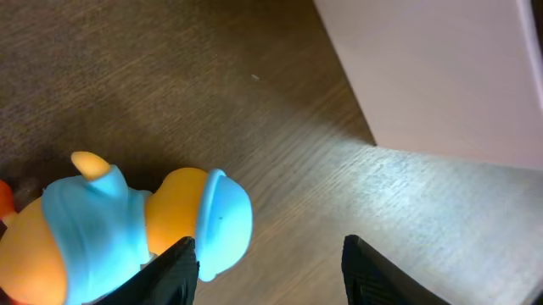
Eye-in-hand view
(1) Which is the more distant of the spot at pixel (300, 269) and the spot at pixel (187, 273)? Answer in JSON.
Solution: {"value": "spot at pixel (300, 269)"}
(2) Find the distance between the spot at pixel (302, 103) and the camera. [cm] Answer in JSON.
Solution: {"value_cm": 18.4}
(3) Quick one: depth of the spot at pixel (293, 58)? [cm] Answer in JSON.
Solution: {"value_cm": 17.8}
(4) What is the distance between the camera and the spot at pixel (210, 287)? [cm] Answer in JSON.
Solution: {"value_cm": 17.6}
(5) How far apart are the spot at pixel (300, 269) and the spot at pixel (199, 24) in real space, point to point? [cm] Answer in JSON.
Solution: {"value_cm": 17.5}
(6) Please report the distance between the lens and the spot at pixel (282, 51). [cm] Answer in JSON.
Solution: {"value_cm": 17.5}
(7) Now find how far the spot at pixel (293, 58) is from the spot at pixel (302, 103). [cm] Answer in JSON.
Solution: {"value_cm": 3.0}
(8) What is the depth value of the spot at pixel (199, 24)? [cm] Answer in JSON.
Solution: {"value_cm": 15.6}
